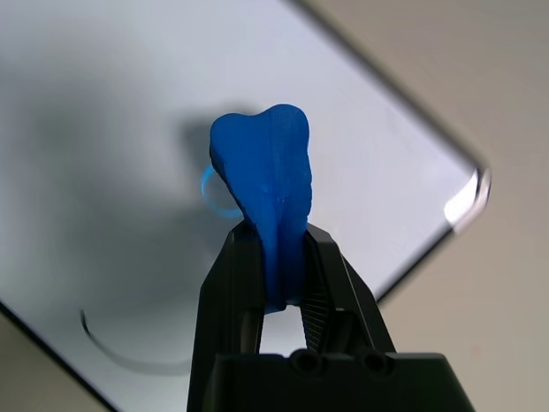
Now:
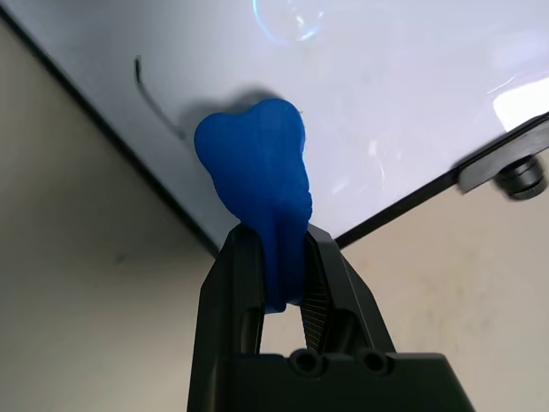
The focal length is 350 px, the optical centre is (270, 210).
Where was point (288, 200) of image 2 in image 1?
moved
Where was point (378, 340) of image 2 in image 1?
on the gripper
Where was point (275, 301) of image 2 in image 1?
on the gripper
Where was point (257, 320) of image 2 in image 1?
on the gripper
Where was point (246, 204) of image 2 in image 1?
moved
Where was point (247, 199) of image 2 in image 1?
moved
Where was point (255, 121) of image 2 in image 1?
moved
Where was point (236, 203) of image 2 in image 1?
moved
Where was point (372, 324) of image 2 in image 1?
on the gripper
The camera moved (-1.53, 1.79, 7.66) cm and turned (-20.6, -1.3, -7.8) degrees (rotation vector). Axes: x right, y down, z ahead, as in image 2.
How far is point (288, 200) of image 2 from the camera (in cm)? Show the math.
Same point in image 1: it moved, so can't triangulate
Depth ≈ 11.1 cm
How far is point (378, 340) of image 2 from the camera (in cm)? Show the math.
Same point in image 1: it moves with the camera, so can't triangulate
Depth ≈ 7.9 cm
